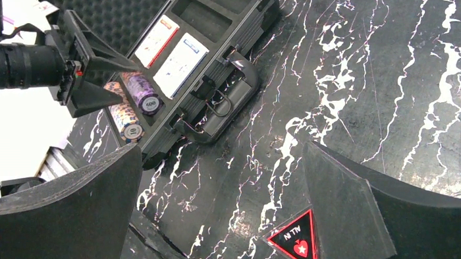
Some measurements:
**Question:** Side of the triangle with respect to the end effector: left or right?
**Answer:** I'm going with right.

